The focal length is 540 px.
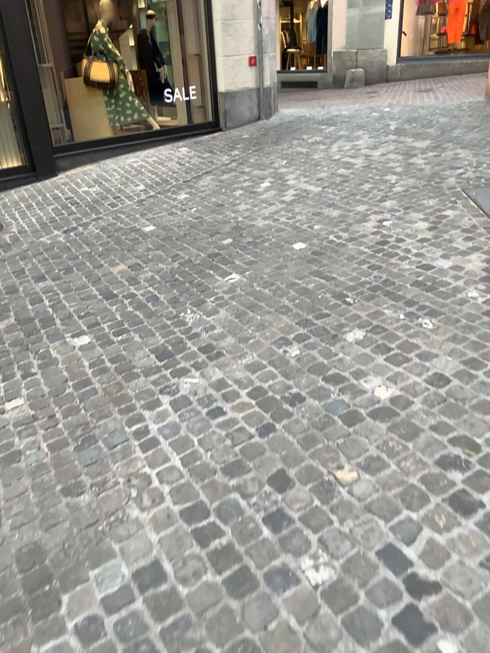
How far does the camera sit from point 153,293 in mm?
3438

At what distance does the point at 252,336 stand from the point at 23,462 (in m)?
1.21

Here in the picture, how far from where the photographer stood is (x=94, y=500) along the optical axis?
1938 millimetres

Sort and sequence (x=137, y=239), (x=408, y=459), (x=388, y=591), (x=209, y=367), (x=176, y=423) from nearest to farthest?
1. (x=388, y=591)
2. (x=408, y=459)
3. (x=176, y=423)
4. (x=209, y=367)
5. (x=137, y=239)

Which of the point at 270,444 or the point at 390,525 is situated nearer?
the point at 390,525

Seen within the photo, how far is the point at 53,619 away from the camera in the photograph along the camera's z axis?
156 cm

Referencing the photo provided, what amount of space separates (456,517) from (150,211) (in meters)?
3.99

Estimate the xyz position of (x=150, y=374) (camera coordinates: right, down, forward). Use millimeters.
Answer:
(-452, 269, 2619)

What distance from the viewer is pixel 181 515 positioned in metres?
1.82

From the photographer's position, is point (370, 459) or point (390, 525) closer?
point (390, 525)

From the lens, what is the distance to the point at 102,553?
5.68ft

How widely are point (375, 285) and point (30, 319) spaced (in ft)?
6.86

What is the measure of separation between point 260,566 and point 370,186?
12.6 ft

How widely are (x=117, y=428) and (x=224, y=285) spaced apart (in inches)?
52.9

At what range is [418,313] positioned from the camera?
2.75 meters

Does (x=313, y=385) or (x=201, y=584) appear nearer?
(x=201, y=584)

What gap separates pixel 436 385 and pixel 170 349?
4.29 ft

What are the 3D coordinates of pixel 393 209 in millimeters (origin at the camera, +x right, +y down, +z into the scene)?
(1150, -851, 4176)

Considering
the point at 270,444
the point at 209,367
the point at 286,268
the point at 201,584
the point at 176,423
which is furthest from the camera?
the point at 286,268

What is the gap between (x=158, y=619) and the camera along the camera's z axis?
150cm

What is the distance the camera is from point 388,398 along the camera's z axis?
7.21ft

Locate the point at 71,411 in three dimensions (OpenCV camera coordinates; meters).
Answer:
(-0.78, 0.41, 2.45)

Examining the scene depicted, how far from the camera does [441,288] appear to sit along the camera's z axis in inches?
116
